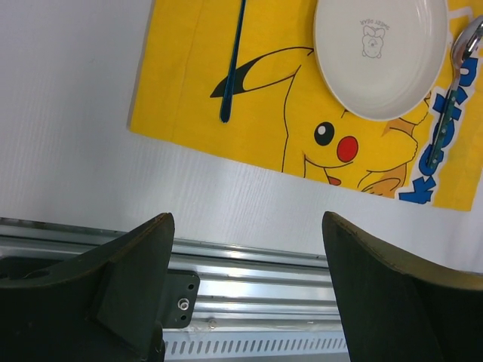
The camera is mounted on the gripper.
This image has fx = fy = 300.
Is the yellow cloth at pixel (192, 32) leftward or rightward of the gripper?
left
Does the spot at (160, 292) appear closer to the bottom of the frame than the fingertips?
yes
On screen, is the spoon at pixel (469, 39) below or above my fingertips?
above
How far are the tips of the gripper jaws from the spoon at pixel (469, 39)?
0.445 m
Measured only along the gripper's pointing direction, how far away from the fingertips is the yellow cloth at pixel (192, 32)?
0.218 m
